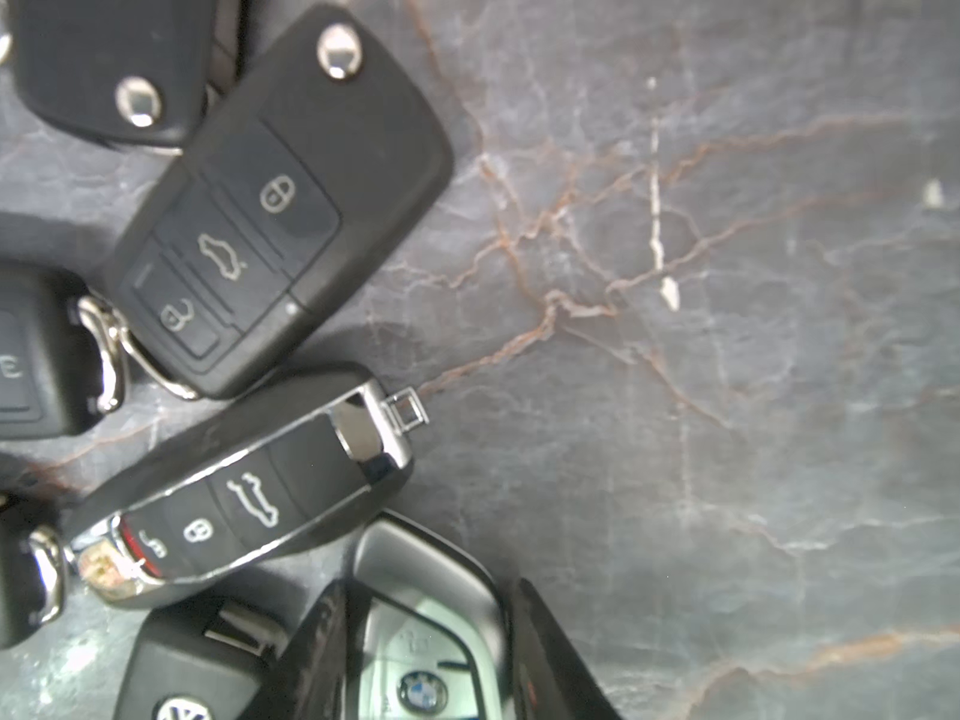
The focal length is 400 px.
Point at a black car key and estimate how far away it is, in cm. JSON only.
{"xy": [263, 483], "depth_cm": 7.2}
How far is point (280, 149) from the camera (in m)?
0.063
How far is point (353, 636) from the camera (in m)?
0.085
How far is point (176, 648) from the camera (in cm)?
8.6
